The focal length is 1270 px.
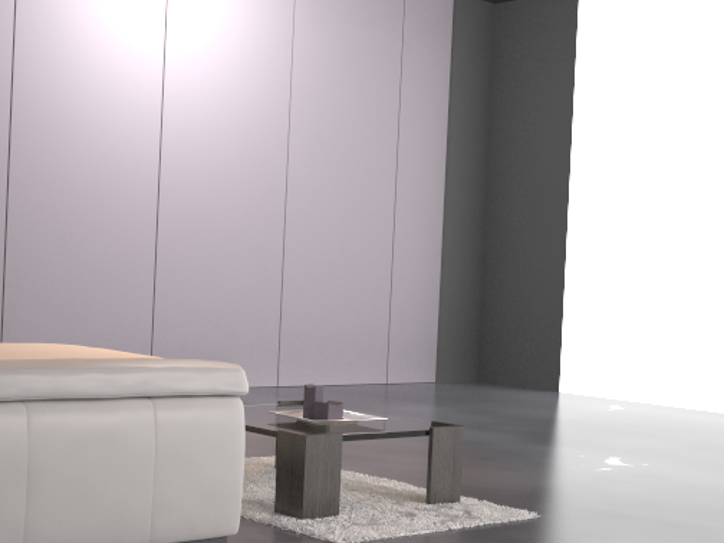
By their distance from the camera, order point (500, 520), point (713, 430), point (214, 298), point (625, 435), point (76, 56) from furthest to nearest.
point (214, 298) > point (76, 56) > point (713, 430) > point (625, 435) > point (500, 520)

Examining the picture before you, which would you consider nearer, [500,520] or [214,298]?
[500,520]

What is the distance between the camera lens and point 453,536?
3905 mm

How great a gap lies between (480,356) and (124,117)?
358 cm

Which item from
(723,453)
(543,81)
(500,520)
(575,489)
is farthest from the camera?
(543,81)

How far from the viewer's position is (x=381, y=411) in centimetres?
750

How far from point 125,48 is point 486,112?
321cm

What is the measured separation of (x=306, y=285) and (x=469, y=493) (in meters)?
4.36

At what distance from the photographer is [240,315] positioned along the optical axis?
8.60 metres

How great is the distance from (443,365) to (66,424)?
22.4 ft

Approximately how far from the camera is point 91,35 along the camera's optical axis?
25.7 ft

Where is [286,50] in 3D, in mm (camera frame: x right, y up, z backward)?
(-511, 1505, -8779)

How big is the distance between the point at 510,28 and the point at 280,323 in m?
3.07

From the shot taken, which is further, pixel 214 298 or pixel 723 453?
pixel 214 298

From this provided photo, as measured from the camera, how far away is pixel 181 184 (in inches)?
326

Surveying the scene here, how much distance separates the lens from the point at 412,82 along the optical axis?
954cm

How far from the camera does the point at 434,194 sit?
9709 millimetres

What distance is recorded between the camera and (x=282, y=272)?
28.9ft

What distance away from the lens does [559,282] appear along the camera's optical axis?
31.1ft

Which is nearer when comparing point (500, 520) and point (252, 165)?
point (500, 520)

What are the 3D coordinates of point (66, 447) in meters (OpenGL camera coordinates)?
(-0.72, -0.43, -3.16)

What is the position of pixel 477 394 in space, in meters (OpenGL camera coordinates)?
(0.82, -0.87, -8.93)

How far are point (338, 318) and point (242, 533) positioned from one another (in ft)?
17.5
